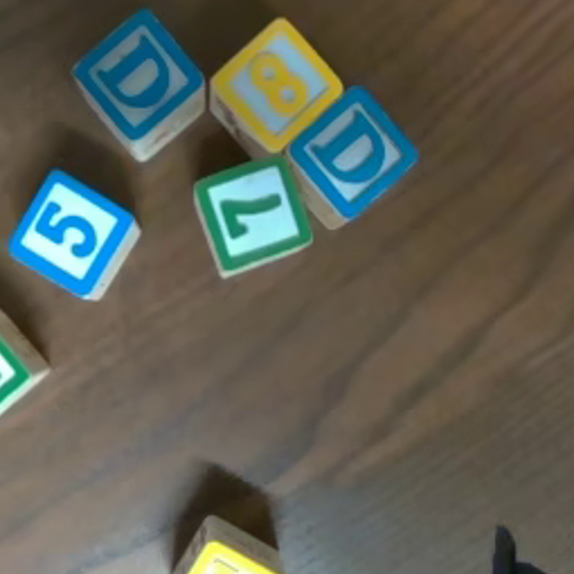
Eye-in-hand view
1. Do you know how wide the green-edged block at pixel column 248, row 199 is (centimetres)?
3.1 cm.
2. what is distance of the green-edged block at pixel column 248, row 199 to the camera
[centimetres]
22.7 cm.
